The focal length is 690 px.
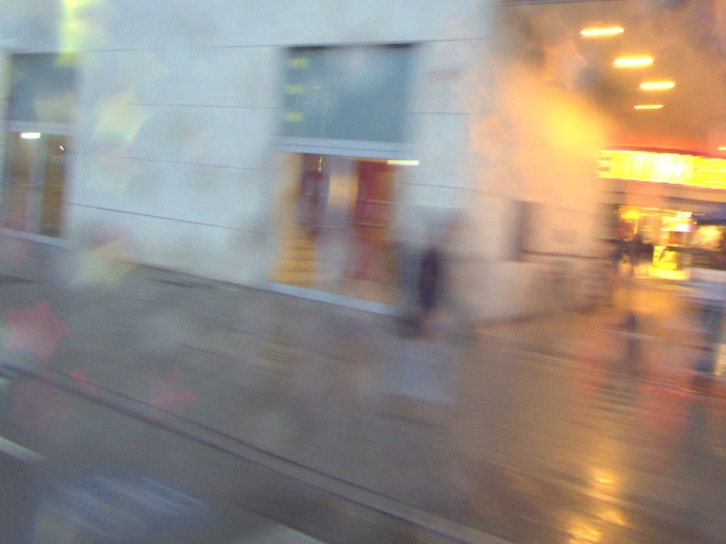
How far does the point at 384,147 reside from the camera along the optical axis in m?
9.41

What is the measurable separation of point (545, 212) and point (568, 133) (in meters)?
1.47

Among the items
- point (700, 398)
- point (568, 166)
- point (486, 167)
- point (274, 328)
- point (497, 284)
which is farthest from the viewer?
point (568, 166)

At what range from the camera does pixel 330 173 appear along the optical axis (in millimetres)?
9942

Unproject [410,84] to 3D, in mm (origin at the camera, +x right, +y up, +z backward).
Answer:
(647, 2400, -9110)

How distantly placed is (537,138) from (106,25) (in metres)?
8.04

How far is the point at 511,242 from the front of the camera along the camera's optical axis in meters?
9.96

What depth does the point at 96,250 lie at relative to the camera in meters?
13.1

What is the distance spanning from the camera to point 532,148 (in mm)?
10208

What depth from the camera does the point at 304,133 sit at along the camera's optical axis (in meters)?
10.4

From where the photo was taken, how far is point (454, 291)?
5.34 m

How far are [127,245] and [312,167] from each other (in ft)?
13.5

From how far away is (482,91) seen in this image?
342 inches

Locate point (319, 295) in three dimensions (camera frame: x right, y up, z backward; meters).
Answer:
(-0.60, -0.32, -10.13)

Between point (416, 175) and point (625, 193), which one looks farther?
point (625, 193)

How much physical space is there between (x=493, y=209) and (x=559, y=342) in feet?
6.44

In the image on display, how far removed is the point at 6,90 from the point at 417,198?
10283mm

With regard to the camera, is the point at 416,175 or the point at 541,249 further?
the point at 541,249

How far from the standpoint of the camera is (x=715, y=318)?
265 inches

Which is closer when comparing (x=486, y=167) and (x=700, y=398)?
(x=700, y=398)

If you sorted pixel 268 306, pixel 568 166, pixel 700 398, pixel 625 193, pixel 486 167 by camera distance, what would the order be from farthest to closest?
pixel 625 193, pixel 568 166, pixel 268 306, pixel 486 167, pixel 700 398

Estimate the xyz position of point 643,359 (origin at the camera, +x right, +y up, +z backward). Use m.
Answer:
(3.06, -0.93, -7.28)

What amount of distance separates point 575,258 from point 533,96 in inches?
140
